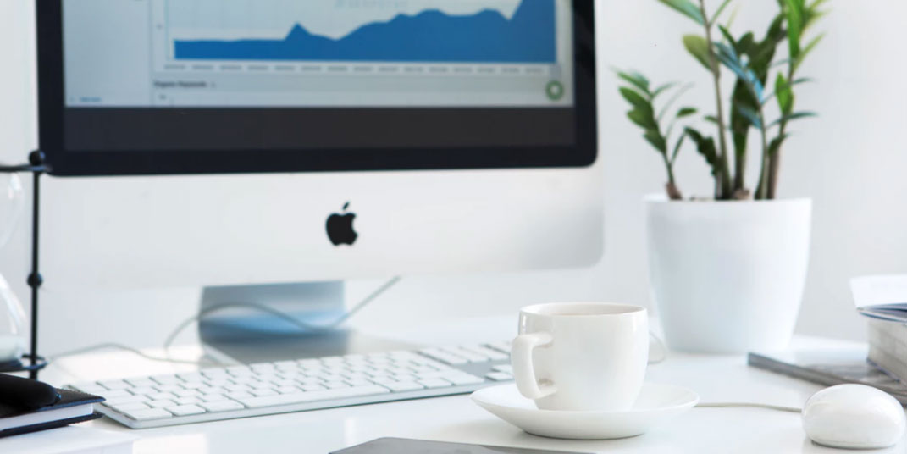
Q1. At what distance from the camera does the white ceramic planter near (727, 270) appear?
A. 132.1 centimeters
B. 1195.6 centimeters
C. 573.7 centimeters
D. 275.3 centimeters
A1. A

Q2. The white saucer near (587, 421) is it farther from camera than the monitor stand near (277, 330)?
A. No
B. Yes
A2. A

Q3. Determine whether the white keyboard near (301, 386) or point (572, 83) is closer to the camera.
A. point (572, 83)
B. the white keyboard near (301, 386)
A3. B

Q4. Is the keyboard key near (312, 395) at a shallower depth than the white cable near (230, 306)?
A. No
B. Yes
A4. B

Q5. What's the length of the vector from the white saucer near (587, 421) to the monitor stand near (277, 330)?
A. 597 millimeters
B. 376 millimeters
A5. A

